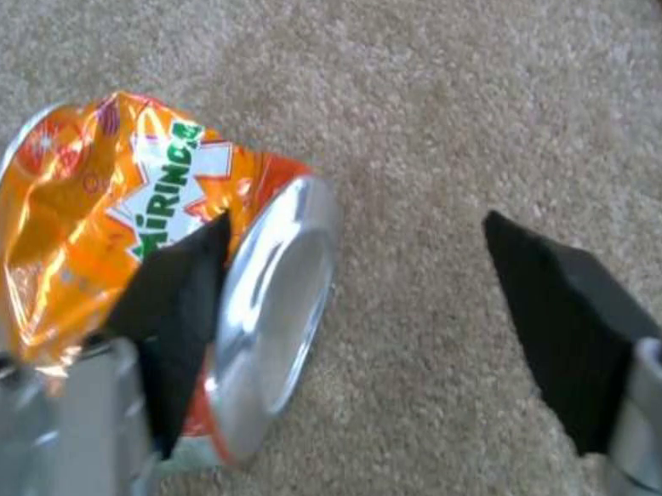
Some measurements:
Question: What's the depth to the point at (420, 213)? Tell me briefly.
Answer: Relative to the camera, the point at (420, 213) sits at a depth of 6 inches.

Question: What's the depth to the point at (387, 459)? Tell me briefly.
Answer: Relative to the camera, the point at (387, 459) sits at a depth of 6 inches.

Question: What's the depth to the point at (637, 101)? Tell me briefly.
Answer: Relative to the camera, the point at (637, 101) sits at a depth of 7 inches.

